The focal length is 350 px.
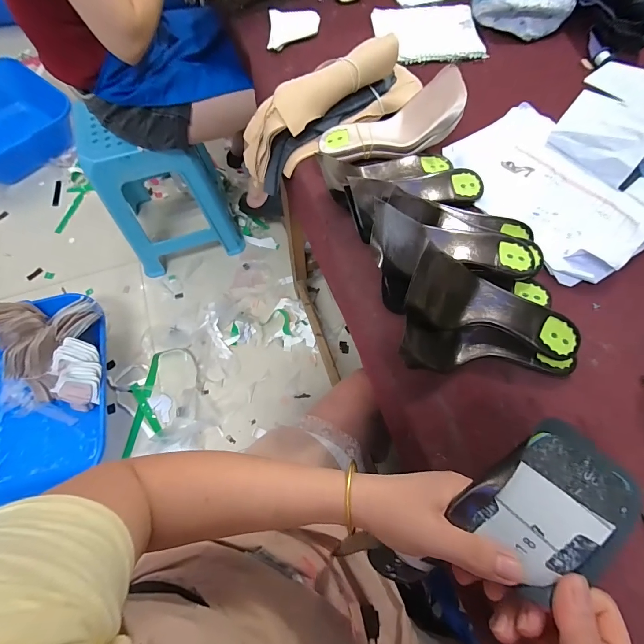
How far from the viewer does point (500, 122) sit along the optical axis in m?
0.59

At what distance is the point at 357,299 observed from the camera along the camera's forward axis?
0.49 m

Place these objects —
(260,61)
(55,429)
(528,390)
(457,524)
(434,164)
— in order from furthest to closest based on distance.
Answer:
(55,429)
(260,61)
(434,164)
(528,390)
(457,524)

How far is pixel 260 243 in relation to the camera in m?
1.32

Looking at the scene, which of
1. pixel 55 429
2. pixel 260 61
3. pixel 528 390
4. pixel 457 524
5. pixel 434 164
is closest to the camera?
pixel 457 524

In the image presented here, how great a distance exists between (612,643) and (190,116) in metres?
1.05

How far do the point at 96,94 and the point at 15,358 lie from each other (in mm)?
710

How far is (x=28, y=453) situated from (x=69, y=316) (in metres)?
0.45

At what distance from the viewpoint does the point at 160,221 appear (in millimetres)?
1437

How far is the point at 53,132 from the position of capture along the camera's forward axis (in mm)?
1461

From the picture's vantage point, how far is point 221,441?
3.470 feet

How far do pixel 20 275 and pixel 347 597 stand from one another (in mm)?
1528

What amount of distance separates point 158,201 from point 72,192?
0.40 m

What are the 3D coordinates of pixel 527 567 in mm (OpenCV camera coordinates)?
(136, 162, 229)

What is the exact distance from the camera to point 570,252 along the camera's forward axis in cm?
48.0

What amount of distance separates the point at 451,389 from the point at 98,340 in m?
1.00

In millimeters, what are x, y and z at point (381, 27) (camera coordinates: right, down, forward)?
(117, -583, 686)

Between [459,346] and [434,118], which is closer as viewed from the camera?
[459,346]

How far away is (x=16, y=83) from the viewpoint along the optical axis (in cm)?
158.6

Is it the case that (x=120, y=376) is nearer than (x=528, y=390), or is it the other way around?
(x=528, y=390)

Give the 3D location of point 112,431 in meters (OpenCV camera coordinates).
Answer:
(-0.643, 0.337, 1.067)

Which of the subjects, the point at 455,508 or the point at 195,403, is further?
the point at 195,403

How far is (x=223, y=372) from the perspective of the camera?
1147mm
